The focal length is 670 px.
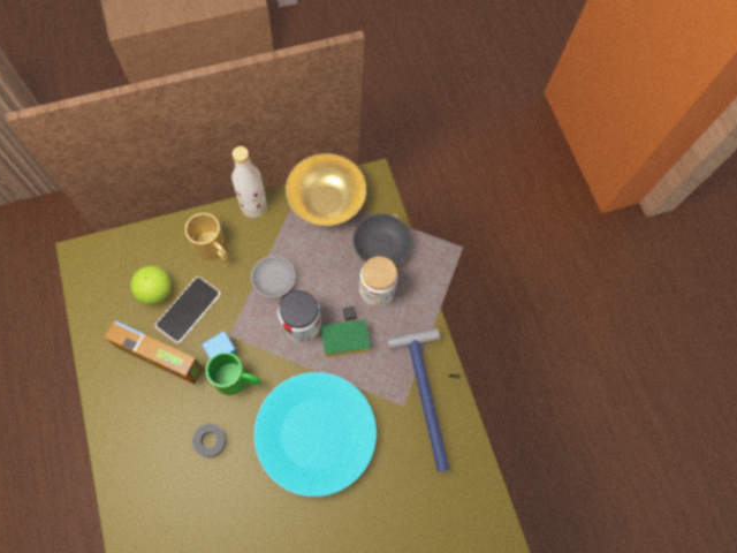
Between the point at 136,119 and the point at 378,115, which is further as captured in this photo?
the point at 378,115

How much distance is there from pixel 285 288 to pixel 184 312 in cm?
22.1

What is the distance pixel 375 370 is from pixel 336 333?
0.114m

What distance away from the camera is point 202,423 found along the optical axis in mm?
1360

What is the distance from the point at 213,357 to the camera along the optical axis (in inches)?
51.86

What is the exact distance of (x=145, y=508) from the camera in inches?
51.09

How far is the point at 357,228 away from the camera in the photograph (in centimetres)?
149.5

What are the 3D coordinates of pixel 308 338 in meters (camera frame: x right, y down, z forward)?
(-0.127, 0.130, 1.407)

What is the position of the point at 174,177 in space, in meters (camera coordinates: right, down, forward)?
(-0.529, -0.268, 1.812)

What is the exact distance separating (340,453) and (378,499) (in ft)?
0.380

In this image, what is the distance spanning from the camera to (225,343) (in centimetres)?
136.6

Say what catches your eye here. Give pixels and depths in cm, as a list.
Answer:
- sponge (346, 338): 140.3 cm
- mug (204, 232): 150.1 cm
- bowl (326, 189): 155.6 cm
- block (219, 346): 136.3 cm

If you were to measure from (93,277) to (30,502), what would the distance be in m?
1.140

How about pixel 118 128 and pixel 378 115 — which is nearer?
pixel 118 128

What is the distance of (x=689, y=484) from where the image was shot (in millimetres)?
2282

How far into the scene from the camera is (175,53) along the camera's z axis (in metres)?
2.544

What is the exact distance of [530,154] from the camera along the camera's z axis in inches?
106.73
